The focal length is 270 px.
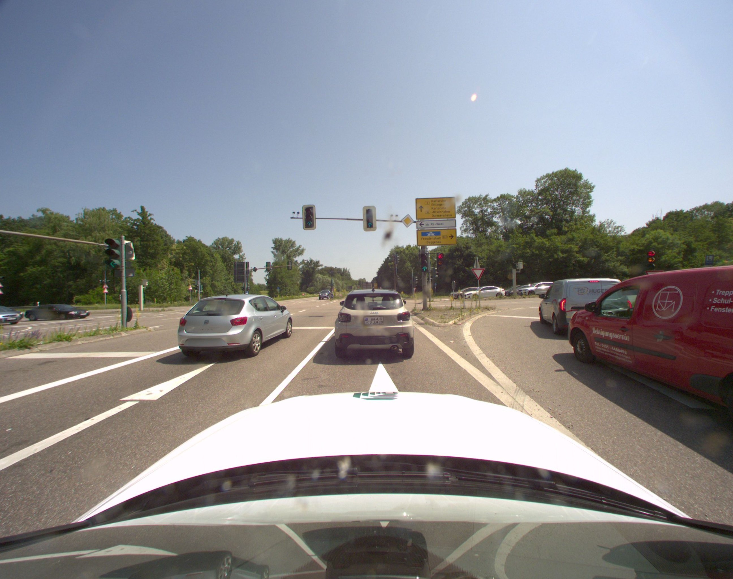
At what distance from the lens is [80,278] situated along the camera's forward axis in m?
59.3

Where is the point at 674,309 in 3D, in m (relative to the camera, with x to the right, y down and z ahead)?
(3.95, 0.28, 3.58)

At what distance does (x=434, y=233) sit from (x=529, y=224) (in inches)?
2093

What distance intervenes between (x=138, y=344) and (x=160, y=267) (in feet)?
224

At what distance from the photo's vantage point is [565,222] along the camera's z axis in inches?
2093

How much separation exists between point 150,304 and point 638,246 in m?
82.6

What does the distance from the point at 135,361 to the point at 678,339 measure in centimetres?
941

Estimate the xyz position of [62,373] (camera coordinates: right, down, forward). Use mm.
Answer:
(-5838, 1587, 5188)

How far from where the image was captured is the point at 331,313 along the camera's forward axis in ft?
58.5

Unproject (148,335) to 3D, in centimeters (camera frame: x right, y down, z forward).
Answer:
(-798, 167, 980)

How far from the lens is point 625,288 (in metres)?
4.85

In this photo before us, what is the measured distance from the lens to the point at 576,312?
587 cm

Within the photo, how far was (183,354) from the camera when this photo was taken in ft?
19.4

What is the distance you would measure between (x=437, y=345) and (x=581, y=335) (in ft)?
10.2

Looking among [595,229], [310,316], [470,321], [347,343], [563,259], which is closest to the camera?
[347,343]

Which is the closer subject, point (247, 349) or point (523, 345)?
point (247, 349)

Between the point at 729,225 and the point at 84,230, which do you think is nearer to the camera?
the point at 729,225

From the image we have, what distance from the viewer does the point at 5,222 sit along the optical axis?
7250 centimetres

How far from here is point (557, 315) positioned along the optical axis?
28.3 feet

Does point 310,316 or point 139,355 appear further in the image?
point 310,316

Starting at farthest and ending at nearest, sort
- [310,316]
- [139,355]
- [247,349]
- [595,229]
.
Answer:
[595,229]
[310,316]
[139,355]
[247,349]

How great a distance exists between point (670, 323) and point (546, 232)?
216 ft

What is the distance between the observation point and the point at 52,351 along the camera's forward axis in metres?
7.14
